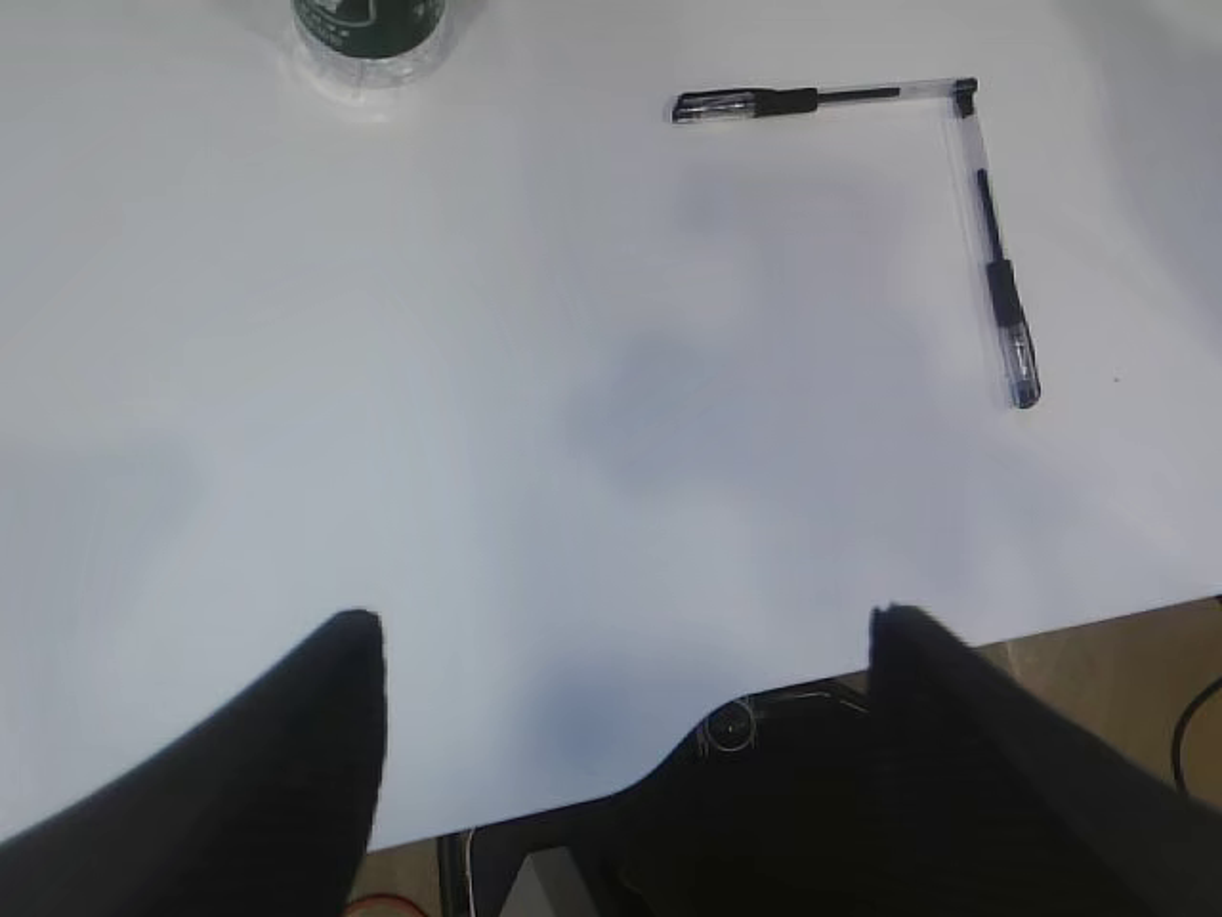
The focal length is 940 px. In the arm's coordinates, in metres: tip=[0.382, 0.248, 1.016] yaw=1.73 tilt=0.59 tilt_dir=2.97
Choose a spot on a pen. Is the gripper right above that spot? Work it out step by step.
Pen: pixel (722, 104)
Spot straight below the gripper: (480, 629)
Error right in the picture: about 0.096 m
Error up in the picture: about 0.226 m
Picture right, in the arm's axes = (cos(yaw), sin(yaw)) = (cos(1.73), sin(1.73)) = (-0.159, 0.987)
Picture up, in the arm's axes = (-sin(yaw), cos(yaw)) = (-0.987, -0.159)
Move = error right * picture right + error up * picture up = 0.096 * (-0.159, 0.987) + 0.226 * (-0.987, -0.159) = (-0.238, 0.059) m
New position = tip + move = (0.382, 0.248) + (-0.238, 0.059) = (0.144, 0.307) m
Length of the move = sqrt((-0.238)^2 + 0.059^2) = 0.245 m
Lined up (within 0.02 m)? 0.245 >= 0.02, so no
